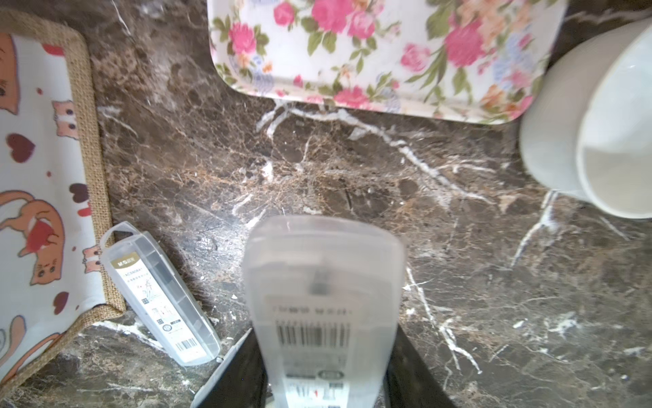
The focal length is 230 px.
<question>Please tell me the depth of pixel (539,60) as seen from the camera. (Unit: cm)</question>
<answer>14.8cm</answer>
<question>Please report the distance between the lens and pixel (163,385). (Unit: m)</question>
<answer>0.253m</answer>
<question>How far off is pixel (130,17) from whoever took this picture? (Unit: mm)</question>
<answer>151mm</answer>
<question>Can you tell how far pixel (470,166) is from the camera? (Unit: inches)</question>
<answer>7.2in</answer>
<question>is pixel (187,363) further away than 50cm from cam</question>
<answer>no</answer>
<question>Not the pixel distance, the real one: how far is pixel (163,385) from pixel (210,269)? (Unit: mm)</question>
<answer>159mm</answer>
